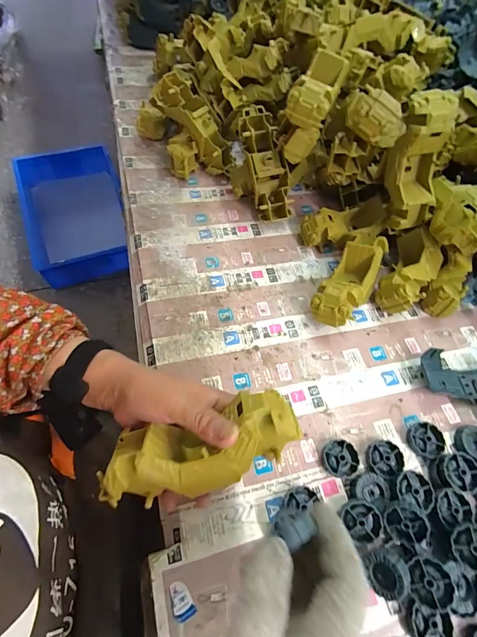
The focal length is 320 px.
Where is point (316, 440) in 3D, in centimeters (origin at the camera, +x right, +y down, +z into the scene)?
(9.0, 14.0, 36.8)

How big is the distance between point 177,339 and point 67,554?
234mm

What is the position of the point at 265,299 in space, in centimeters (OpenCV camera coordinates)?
(4.0, -2.8, 46.3)

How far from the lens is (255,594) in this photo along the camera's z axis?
184 mm

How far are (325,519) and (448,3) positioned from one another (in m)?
1.07

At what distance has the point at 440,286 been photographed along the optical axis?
438mm

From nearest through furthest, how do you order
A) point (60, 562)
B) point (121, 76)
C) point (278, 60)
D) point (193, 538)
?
1. point (60, 562)
2. point (193, 538)
3. point (278, 60)
4. point (121, 76)

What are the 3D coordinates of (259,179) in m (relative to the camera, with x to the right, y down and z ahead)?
(0.035, -0.227, 0.519)

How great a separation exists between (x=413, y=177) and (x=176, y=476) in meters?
0.48

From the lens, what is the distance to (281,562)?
0.20m

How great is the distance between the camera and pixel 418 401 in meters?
0.40

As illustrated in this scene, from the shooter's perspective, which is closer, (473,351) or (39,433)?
(39,433)

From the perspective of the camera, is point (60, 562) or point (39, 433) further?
point (39, 433)

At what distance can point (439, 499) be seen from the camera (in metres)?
0.33

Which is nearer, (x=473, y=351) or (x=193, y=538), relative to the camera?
(x=193, y=538)

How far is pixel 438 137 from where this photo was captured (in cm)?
39.2

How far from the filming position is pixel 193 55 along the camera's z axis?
0.59 m

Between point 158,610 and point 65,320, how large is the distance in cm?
27.9

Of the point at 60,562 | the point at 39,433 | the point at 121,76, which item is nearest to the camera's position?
the point at 60,562

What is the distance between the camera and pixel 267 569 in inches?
7.61

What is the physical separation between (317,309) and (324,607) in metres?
0.30

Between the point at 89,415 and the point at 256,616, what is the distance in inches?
9.00

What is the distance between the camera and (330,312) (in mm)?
413
